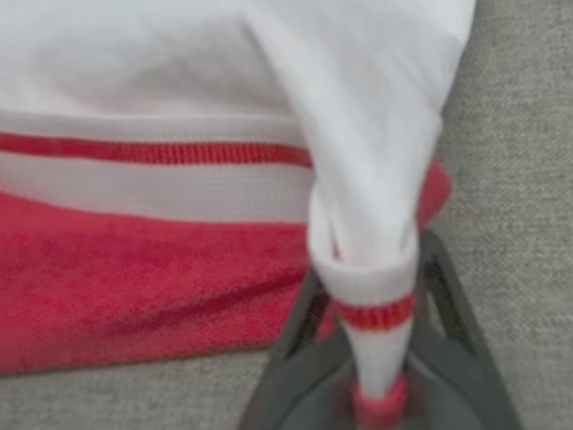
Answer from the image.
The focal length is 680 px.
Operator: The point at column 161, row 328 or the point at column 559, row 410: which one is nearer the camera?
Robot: point at column 559, row 410
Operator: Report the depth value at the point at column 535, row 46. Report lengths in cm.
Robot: 13.5
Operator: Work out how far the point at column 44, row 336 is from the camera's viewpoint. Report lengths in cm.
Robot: 12.2
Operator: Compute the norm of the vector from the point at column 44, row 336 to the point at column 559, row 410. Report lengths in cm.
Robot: 8.5
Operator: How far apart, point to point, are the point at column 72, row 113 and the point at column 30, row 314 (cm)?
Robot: 3.5
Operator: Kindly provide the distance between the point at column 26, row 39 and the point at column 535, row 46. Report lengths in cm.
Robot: 9.9
